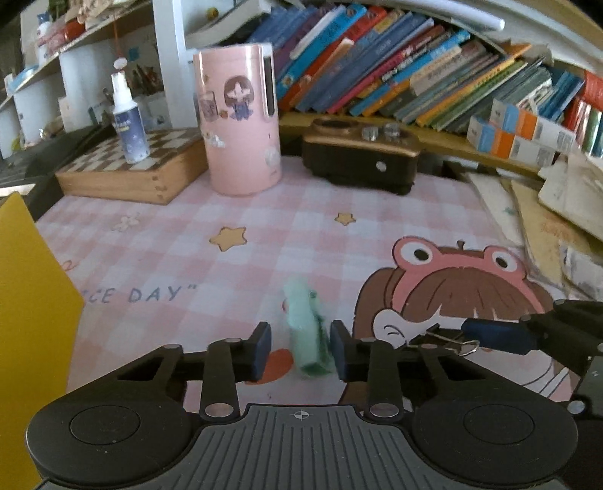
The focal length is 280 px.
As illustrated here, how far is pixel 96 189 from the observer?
30.9 centimetres

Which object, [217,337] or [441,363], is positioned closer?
[441,363]

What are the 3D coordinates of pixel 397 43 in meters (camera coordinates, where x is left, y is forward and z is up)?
(-0.133, 0.294, 0.305)

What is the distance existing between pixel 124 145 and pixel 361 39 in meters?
0.350

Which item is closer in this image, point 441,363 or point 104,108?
point 441,363

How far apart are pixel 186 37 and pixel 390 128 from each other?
0.327 m

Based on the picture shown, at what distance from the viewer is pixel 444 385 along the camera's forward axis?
6.4 centimetres

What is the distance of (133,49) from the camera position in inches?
20.58

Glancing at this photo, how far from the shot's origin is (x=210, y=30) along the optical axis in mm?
293

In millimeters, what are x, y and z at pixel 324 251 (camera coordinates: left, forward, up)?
(-17, 231, 7)

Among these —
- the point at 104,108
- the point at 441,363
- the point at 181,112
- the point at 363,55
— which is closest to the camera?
the point at 441,363

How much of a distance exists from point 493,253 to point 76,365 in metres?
0.369

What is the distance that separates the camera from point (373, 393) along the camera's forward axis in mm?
66

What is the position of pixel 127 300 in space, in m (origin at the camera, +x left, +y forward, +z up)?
(0.142, 0.195, -0.033)

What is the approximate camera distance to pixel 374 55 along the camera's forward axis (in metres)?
0.318

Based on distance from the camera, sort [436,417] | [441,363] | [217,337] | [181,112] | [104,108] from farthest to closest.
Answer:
[104,108]
[181,112]
[217,337]
[441,363]
[436,417]

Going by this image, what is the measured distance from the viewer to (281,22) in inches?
12.21

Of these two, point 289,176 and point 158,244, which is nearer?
point 158,244

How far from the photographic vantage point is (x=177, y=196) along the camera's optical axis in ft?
1.000

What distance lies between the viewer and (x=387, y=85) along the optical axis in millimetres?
343

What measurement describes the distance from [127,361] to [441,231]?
287 millimetres

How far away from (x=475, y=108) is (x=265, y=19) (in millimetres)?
347

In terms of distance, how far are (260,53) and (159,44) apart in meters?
0.226
